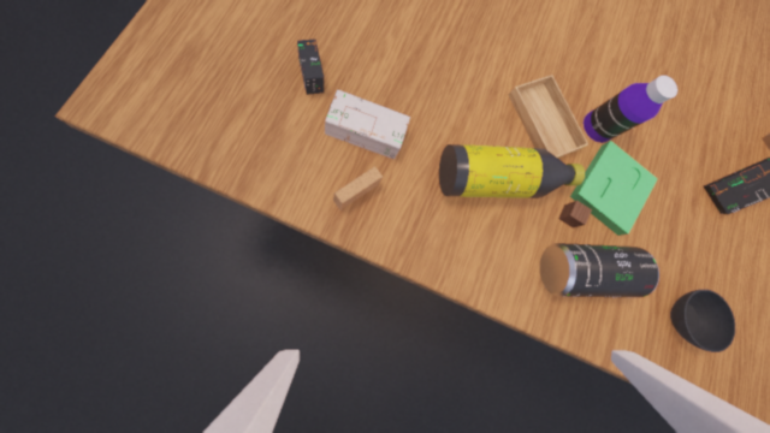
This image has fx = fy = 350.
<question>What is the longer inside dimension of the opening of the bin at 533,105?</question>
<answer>0.111 m</answer>
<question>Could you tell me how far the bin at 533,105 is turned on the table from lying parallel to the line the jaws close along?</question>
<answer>66 degrees</answer>
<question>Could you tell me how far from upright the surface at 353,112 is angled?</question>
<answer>90 degrees</answer>
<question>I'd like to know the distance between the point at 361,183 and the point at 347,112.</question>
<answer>0.090 m</answer>
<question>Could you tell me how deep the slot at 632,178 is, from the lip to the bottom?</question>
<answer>0.003 m</answer>
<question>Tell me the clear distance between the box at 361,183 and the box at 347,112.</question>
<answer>0.032 m</answer>
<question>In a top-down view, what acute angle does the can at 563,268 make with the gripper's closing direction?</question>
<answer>1 degree</answer>
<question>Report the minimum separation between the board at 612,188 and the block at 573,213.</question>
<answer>0.012 m</answer>
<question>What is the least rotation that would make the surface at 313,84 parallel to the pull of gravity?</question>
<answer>1 degree</answer>
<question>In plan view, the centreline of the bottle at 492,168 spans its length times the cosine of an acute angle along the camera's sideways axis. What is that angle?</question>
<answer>2 degrees</answer>
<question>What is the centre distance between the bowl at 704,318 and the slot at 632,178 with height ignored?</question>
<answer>0.208 m</answer>
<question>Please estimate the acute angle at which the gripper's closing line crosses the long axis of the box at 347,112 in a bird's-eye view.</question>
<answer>17 degrees</answer>
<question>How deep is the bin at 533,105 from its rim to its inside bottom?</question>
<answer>0.019 m</answer>
